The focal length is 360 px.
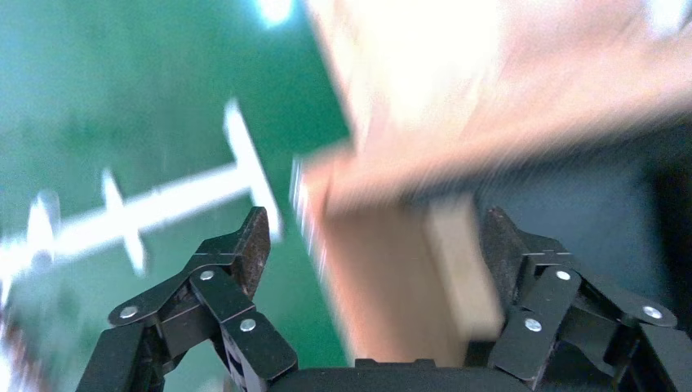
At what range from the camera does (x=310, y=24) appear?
34.7 centimetres

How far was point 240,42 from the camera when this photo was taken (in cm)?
38.2

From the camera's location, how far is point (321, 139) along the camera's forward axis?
0.386 metres

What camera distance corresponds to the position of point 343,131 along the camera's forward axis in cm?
37.4

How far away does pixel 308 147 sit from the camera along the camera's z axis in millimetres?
396
